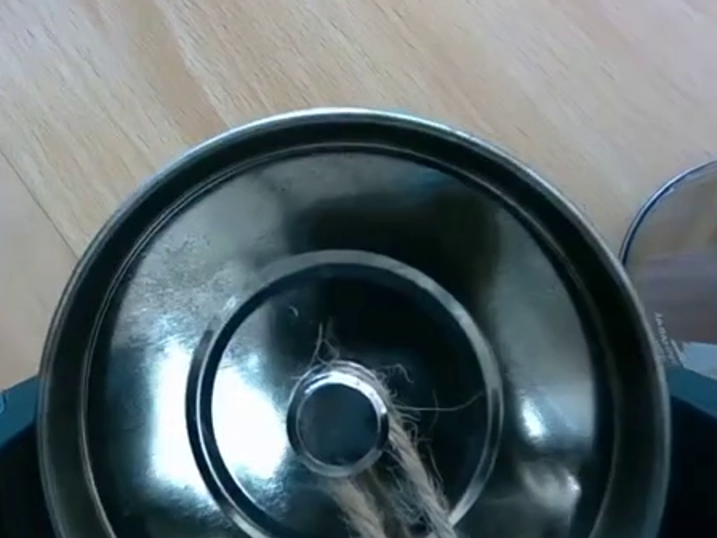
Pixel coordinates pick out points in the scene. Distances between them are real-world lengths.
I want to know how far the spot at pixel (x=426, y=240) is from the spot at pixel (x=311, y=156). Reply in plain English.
About 2.3cm.
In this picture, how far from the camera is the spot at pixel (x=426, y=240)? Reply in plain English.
Estimated at 8.5cm.
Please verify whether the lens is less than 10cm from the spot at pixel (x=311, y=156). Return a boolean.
true
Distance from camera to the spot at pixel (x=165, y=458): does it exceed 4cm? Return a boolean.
true
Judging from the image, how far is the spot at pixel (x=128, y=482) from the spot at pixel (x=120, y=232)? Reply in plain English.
My estimate is 3.8cm.
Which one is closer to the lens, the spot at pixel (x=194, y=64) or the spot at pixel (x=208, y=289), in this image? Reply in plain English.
It's the spot at pixel (x=208, y=289).
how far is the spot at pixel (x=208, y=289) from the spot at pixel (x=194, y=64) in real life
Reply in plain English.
Around 25.7cm, point to point.
